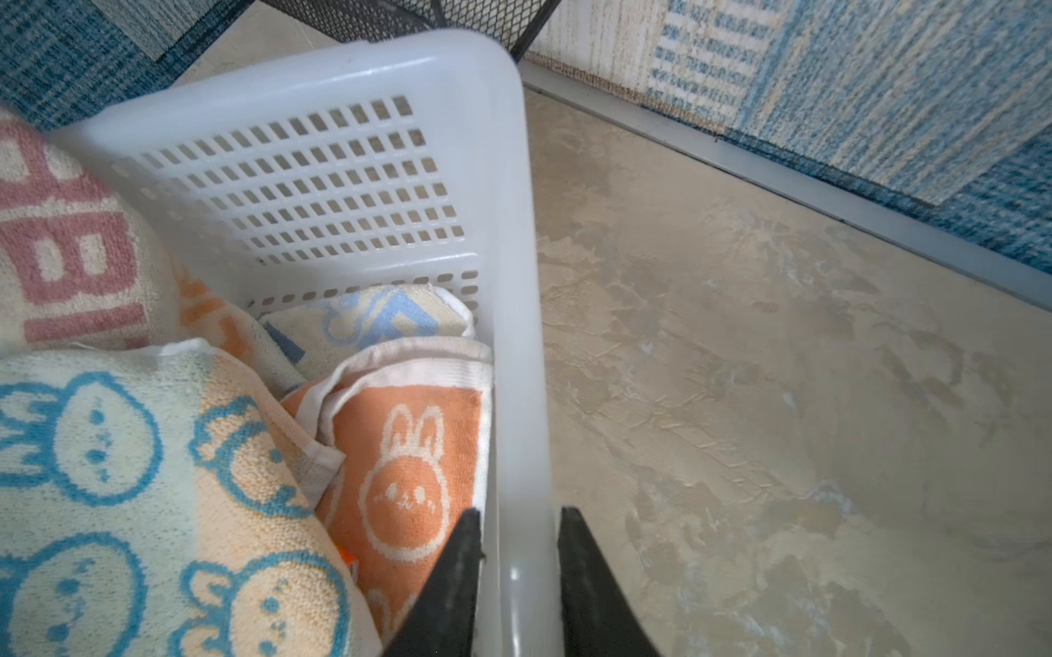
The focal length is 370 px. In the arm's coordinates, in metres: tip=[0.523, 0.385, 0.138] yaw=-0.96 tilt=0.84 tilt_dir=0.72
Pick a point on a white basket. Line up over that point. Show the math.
White basket: pixel (326, 172)
Spot straight below the gripper: (515, 535)
Error right in the picture ~ -0.098 m
Error up in the picture ~ 0.146 m
Picture right, in the arm's axes = (cos(yaw), sin(yaw)) = (cos(-0.96), sin(-0.96)) = (0.574, -0.819)
Picture up, in the arm's axes = (-sin(yaw), cos(yaw)) = (0.819, 0.574)
Move = error right * picture right + error up * picture up = -0.098 * (0.574, -0.819) + 0.146 * (0.819, 0.574) = (0.063, 0.164) m
Target = tip + move = (0.523, 0.385) + (0.063, 0.164) = (0.586, 0.549) m
Distance to move = sqrt(0.063**2 + 0.164**2) = 0.176 m
Lined up before the move (within 0.02 m)? 0.176 >= 0.02, so no
